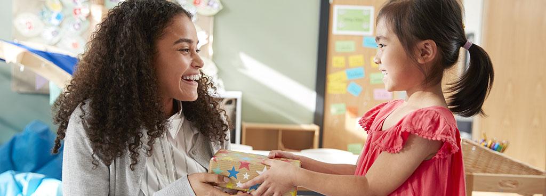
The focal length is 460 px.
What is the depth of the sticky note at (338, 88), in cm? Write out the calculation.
Edge pixels: (326, 88), (346, 88)
Actual span ≈ 16.3 cm
Apparent span = 346 - 326 = 20 px
Depth = focal length * actual span / apparent span = 460 * 16.3 / 20 = 374.9 cm
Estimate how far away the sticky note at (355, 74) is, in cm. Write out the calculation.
Edge pixels: (345, 74), (364, 72)
Actual span ≈ 15.2 cm
Apparent span = sqrt((364 - 345)^2 + (74 - 72)^2) = 19 px
Depth = focal length * actual span / apparent span = 460 * 15.2 / 19 = 368.0 cm
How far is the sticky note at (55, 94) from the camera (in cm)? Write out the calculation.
Edge pixels: (51, 81), (52, 105)
Actual span ≈ 13.6 cm
Apparent span = sqrt((52 - 51)^2 + (105 - 81)^2) = 24 px
Depth = focal length * actual span / apparent span = 460 * 13.6 / 24 = 260.7 cm
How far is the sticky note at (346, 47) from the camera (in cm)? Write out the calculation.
Edge pixels: (334, 46), (355, 46)
Actual span ≈ 16.9 cm
Apparent span = 355 - 334 = 21 px
Depth = focal length * actual span / apparent span = 460 * 16.9 / 21 = 370.2 cm
